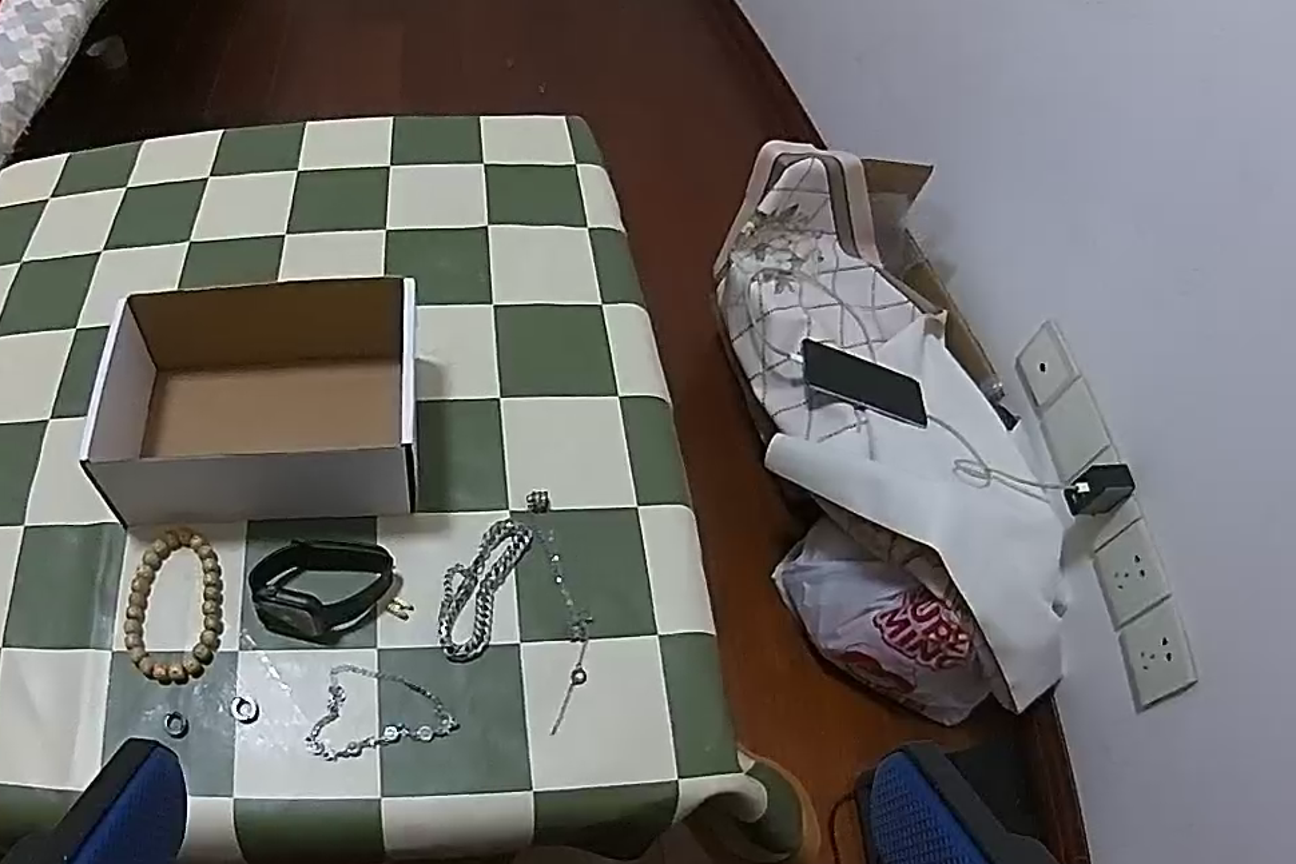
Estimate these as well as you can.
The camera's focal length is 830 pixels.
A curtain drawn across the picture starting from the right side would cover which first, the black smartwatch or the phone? the phone
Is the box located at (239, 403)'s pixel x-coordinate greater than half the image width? no
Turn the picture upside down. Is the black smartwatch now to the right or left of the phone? right
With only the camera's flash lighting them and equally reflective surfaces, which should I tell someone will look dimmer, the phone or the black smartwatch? the phone
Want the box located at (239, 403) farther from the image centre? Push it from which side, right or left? right
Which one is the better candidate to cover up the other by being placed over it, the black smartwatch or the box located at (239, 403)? the box
